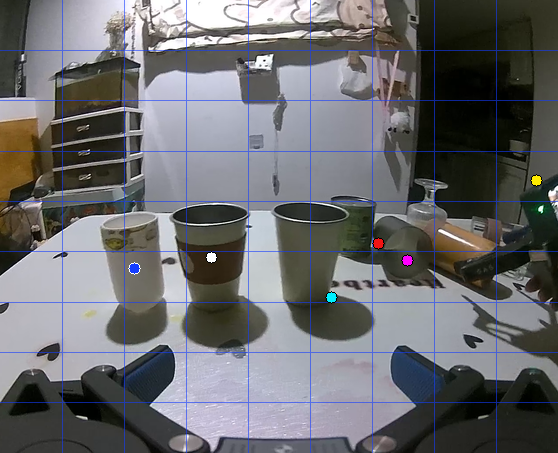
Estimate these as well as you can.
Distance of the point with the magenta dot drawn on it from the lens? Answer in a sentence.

From where the picture was taken, the point with the magenta dot drawn on it is about 43.5 cm away.

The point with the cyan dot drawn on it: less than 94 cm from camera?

Yes

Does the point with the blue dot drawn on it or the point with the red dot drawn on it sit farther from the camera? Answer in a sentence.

Of the pair the point with the blue dot drawn on it and the point with the red dot drawn on it, the one farther out is the point with the red dot drawn on it.

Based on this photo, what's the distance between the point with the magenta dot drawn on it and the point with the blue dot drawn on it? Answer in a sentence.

The vector from the point with the magenta dot drawn on it to the point with the blue dot drawn on it has a length of 35.4 cm.

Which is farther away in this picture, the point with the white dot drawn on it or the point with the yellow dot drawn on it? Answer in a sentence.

Out of the point with the white dot drawn on it and the point with the yellow dot drawn on it, the one further from the camera is the point with the yellow dot drawn on it.

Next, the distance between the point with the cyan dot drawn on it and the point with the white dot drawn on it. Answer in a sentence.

In the real scene, the point with the cyan dot drawn on it and the point with the white dot drawn on it are separated by 15.7 cm, point to point.

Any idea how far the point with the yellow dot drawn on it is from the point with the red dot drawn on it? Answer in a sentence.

The 3D distance between the point with the yellow dot drawn on it and the point with the red dot drawn on it comes to 193.4 cm.

